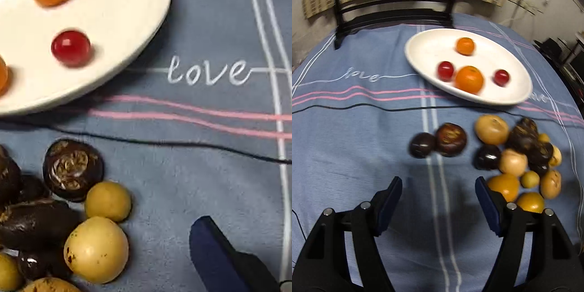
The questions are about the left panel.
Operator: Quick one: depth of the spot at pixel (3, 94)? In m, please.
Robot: approx. 0.273 m
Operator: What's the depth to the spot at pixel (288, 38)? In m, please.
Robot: approx. 0.253 m
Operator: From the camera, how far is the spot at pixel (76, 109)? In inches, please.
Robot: approx. 10.2 in
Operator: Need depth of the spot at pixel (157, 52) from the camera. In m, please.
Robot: approx. 0.277 m
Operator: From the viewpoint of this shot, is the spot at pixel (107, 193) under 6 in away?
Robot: no
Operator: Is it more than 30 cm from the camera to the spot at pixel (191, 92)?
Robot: no
